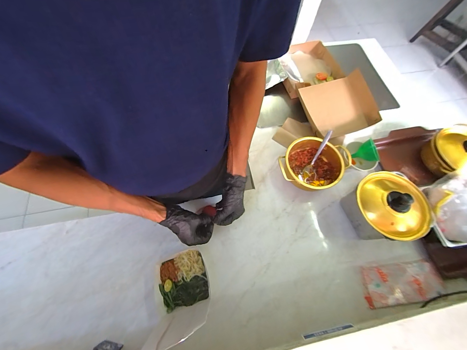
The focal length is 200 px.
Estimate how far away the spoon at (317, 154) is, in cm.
64.5
